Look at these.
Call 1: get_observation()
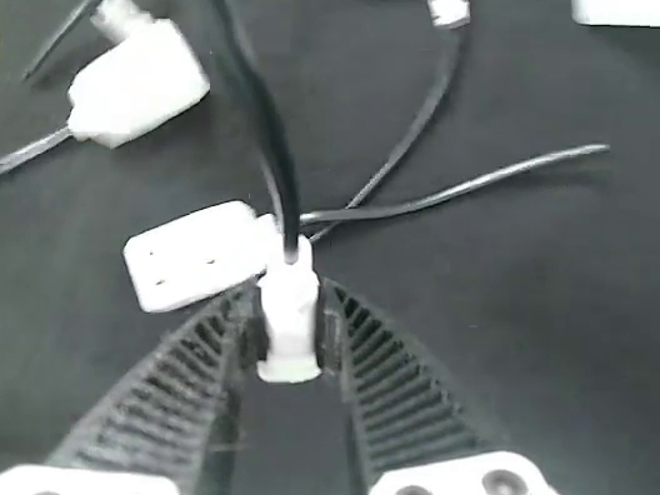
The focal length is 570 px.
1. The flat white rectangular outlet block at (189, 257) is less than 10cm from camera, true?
No
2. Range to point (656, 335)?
I'd estimate 21.2cm.
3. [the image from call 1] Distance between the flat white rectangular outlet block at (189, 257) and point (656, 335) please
Approximately 17.5cm.
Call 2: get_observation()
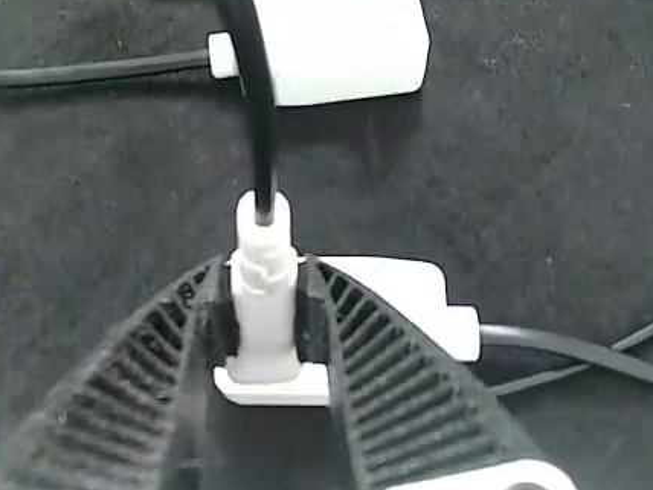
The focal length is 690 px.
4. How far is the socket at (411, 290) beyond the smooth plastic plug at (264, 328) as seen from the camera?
Something like 2.1cm.
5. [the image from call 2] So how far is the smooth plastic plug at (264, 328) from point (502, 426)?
approx 5.1cm
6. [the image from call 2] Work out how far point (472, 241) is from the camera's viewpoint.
17.3cm from the camera.
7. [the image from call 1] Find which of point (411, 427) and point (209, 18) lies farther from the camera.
Point (411, 427) is further.
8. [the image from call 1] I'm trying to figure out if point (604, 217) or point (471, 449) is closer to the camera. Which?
Point (471, 449) is the nearer one.
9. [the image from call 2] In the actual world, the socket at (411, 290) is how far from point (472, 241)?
3.1cm or so.
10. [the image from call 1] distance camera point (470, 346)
It's 21.8cm away.
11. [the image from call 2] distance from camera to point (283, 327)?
About 12.9cm from the camera.
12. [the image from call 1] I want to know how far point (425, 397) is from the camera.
Approximately 9.6cm.
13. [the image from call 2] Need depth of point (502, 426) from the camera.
9.2cm from the camera.
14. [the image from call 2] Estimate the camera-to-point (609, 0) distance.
I'd estimate 19.7cm.
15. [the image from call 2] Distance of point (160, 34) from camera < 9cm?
No
